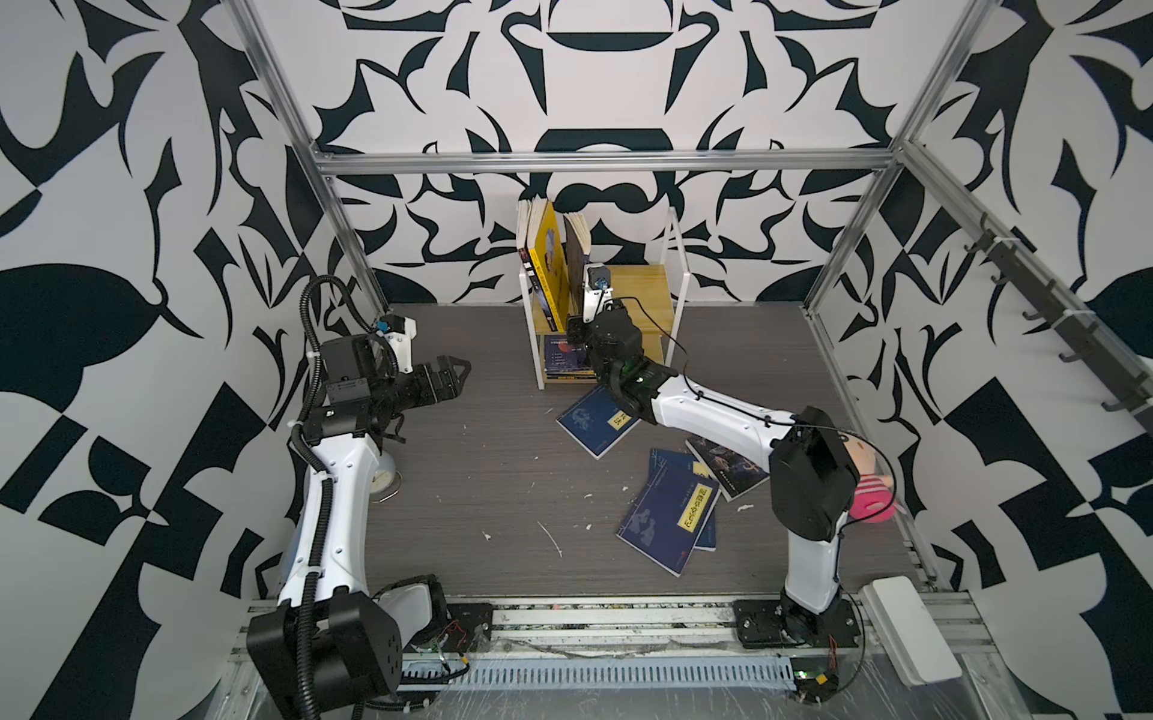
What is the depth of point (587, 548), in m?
0.840
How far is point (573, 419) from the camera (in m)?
1.008
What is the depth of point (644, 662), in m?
0.724
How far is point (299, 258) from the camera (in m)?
0.929
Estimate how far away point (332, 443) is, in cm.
50.8
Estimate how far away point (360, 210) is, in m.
1.050
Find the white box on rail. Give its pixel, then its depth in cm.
(900, 619), 72.1 cm
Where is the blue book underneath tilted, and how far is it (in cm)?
(686, 463), 93.7 cm
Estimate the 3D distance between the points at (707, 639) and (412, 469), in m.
0.637
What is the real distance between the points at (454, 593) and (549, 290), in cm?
55.6
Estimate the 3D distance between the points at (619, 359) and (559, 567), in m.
0.427
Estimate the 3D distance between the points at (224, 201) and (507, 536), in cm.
73.5
